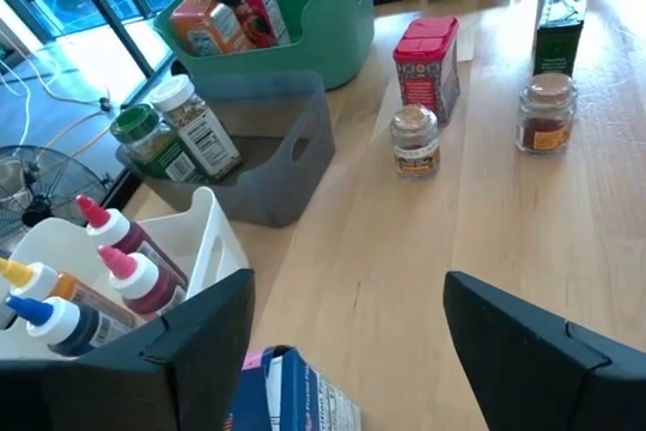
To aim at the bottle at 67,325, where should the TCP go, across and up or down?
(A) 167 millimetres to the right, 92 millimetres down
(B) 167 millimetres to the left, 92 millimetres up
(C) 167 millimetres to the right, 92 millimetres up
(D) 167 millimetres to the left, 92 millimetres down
D
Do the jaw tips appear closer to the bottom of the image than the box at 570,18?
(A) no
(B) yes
B
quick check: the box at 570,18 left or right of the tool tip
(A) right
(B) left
A
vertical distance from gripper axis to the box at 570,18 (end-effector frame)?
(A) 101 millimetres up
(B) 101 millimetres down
A
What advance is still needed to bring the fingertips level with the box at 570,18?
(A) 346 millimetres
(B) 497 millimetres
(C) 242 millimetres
C
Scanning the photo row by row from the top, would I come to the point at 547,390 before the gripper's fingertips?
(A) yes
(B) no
B
